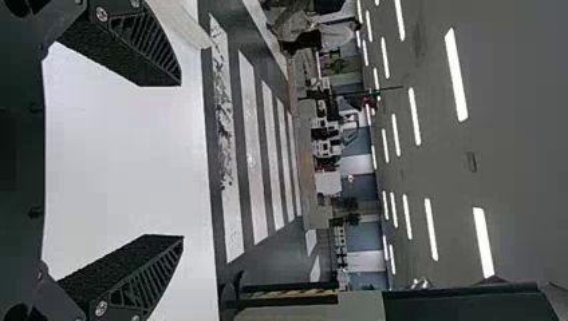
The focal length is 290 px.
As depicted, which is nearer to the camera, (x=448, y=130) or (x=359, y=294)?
(x=359, y=294)

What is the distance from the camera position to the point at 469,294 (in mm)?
1385

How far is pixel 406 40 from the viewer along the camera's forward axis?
20.872ft

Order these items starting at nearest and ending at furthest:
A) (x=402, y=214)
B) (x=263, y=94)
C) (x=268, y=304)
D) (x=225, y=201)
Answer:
(x=268, y=304), (x=225, y=201), (x=263, y=94), (x=402, y=214)

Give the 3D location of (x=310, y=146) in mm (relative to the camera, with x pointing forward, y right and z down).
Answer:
(7705, 567, -338)

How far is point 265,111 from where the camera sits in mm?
4343

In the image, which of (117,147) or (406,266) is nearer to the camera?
(117,147)

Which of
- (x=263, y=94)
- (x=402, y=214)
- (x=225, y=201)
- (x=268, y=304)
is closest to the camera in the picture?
(x=268, y=304)

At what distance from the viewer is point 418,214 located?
22.794 feet

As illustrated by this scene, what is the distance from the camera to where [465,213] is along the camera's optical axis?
13.679ft

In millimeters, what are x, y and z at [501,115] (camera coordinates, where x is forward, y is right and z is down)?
(2986, 2205, -452)

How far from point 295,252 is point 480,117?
3.545m

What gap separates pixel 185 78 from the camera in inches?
24.00

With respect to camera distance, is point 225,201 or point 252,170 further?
point 252,170

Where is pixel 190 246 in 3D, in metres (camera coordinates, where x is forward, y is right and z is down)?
(0.553, -0.186, 0.167)

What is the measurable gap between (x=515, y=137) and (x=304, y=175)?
470.1 cm

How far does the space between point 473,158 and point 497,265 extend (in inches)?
51.30

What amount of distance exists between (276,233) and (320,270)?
201.11 inches

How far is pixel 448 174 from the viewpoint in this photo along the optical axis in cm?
474.9

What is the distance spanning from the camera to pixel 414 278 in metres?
7.954

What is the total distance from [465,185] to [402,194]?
4676 mm

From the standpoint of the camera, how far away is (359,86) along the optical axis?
45.268 feet

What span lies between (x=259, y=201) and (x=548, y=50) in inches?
118.39
